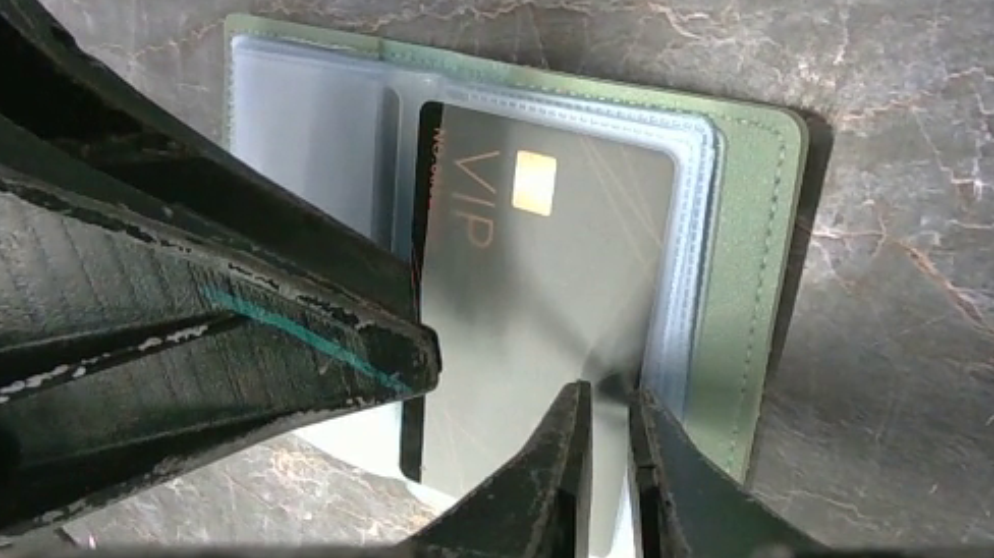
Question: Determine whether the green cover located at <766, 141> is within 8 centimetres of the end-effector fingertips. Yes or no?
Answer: yes

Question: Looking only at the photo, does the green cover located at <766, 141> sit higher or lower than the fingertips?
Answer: higher

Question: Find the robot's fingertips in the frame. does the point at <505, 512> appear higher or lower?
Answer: lower

